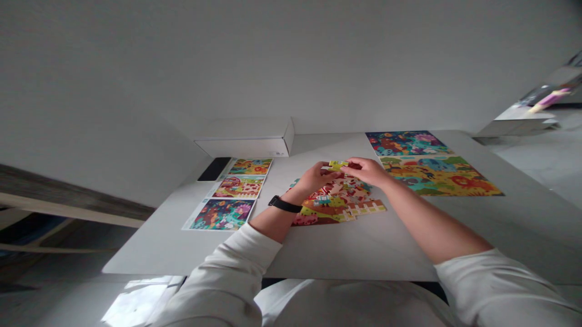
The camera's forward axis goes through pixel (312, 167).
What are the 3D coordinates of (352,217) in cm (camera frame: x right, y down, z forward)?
(11.2, 18.6, 40.3)

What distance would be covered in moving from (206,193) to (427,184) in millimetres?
761

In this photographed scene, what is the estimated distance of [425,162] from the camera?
561 millimetres

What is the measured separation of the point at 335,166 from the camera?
0.407 metres

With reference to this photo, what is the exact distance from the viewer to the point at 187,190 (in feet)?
1.699

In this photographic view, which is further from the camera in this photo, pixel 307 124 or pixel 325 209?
pixel 307 124

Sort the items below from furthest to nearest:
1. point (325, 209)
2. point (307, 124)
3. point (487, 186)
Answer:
point (307, 124)
point (487, 186)
point (325, 209)

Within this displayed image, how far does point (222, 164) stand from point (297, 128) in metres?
0.418

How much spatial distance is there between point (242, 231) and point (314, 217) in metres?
0.187

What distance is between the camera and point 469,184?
486mm

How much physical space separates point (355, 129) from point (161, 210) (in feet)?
2.932

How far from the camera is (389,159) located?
58.3 cm

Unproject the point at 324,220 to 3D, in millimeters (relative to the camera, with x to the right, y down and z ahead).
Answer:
(34, 194, 401)

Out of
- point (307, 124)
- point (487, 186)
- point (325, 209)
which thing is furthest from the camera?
point (307, 124)

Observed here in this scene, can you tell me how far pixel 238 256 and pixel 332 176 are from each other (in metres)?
0.298

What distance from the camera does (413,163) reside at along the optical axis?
557 mm

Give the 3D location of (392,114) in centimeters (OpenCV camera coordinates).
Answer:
(41.8, -36.8, 75.0)

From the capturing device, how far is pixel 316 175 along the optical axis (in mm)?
378

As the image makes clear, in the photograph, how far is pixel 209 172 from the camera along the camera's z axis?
1.850 ft

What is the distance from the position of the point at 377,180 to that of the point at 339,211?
16.4 cm

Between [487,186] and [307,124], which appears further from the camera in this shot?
[307,124]

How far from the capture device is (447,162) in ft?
1.841

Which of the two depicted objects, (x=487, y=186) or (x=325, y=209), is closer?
(x=325, y=209)
